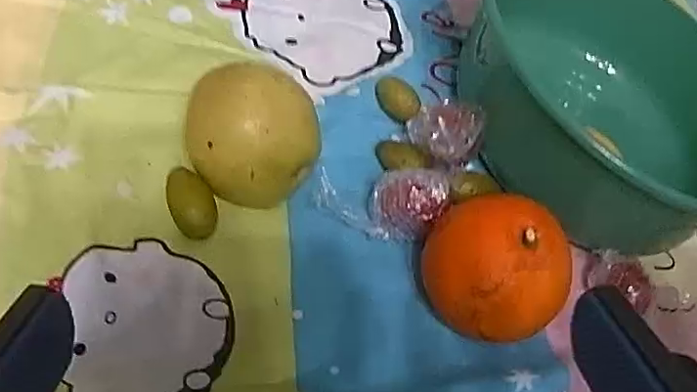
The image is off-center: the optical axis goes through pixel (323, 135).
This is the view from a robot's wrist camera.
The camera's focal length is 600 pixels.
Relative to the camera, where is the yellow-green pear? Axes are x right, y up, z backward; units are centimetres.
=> (-3.0, -0.6, -22.7)
